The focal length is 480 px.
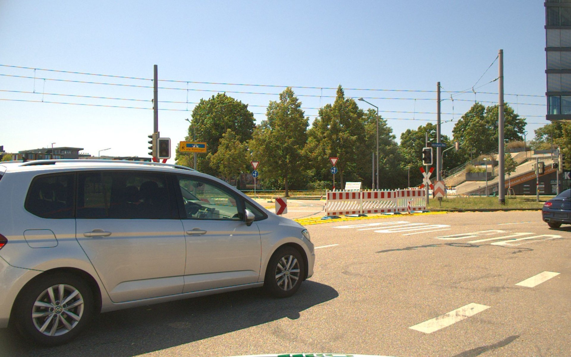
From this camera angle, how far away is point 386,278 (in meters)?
7.43

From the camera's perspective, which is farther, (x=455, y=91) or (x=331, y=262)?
(x=455, y=91)

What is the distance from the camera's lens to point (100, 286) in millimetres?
4529

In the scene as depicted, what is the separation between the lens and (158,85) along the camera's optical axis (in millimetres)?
32174

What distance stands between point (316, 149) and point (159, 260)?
50.6 m

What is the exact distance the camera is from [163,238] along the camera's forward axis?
5.04 meters

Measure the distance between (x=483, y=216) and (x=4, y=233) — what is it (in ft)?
63.5

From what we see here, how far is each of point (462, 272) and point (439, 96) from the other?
30.3 meters

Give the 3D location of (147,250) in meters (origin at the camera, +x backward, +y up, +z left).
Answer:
(-4.92, -0.74, 1.46)

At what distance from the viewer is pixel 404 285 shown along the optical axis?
22.9ft

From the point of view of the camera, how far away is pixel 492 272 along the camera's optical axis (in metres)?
7.91

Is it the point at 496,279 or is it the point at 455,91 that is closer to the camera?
the point at 496,279

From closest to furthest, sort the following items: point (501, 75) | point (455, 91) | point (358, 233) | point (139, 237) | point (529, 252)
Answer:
point (139, 237) < point (529, 252) < point (358, 233) < point (501, 75) < point (455, 91)

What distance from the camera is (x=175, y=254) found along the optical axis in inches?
198

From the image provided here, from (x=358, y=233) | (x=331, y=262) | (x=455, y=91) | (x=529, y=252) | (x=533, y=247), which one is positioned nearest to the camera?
(x=331, y=262)

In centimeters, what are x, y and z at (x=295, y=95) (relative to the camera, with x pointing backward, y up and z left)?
(-6277, 1002, -67)

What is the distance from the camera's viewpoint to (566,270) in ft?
26.8

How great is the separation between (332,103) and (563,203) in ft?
142

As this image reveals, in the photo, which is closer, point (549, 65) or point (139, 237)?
point (139, 237)

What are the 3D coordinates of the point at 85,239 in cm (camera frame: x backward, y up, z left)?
(-450, -57, 192)

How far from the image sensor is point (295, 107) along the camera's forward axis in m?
62.7

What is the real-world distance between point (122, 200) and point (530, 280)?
6055 mm

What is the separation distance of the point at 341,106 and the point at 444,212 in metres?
33.7
